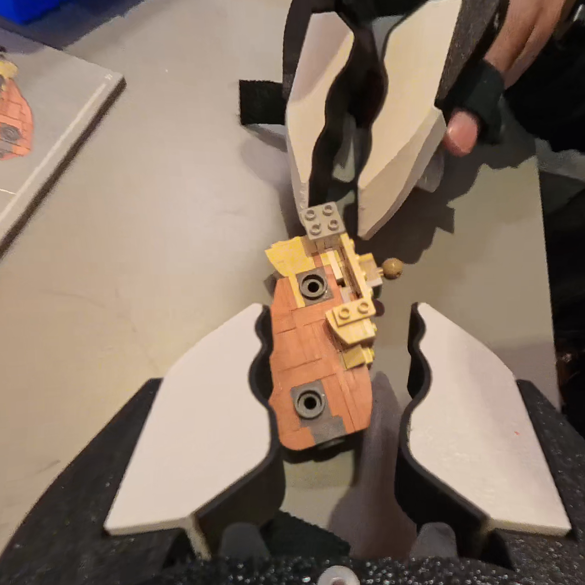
[INFO] range to the lego model at (313, 374) (m): 0.146
[INFO] range to pixel (32, 581) (m): 0.054
[INFO] range to pixel (43, 148) (m): 0.201
